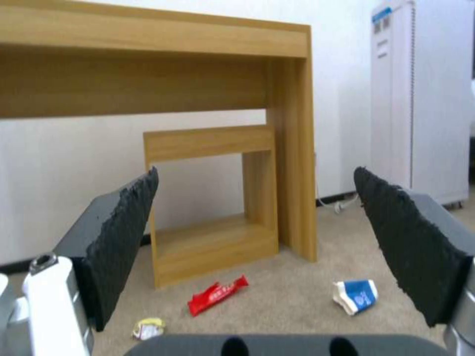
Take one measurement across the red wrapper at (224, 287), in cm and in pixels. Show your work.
Actual size ≈ 21.7 cm
Endpoints: (189, 308), (244, 276)
Size in pixels = √((244 − 189)² + (308 − 276)²) = 64 px
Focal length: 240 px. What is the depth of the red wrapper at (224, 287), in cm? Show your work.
Distance from the camera = focal length × actual size / size in pixels = 240 × 21.7 / 64 = 81.4 cm
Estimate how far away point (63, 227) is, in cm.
125.3
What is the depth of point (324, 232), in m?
1.376
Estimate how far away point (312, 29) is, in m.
1.751
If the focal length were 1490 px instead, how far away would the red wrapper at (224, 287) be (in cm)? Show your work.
Distance from the camera = focal length × actual size / size in pixels = 1490 × 21.7 / 64 = 505.2 cm
